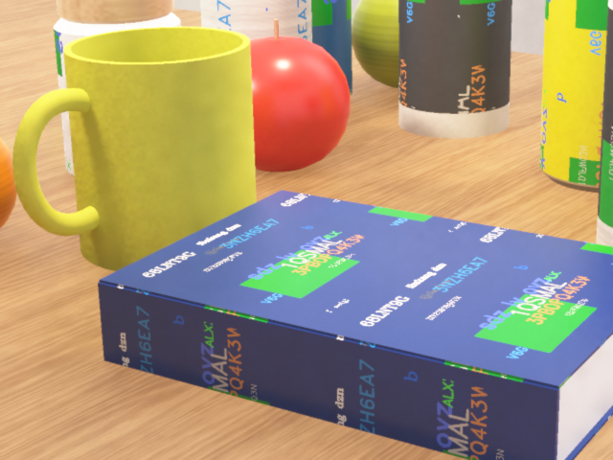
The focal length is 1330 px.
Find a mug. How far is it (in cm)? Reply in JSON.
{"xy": [147, 139], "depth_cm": 57.1}
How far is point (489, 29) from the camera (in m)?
0.774
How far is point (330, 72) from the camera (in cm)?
70.9
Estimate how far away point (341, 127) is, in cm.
71.8
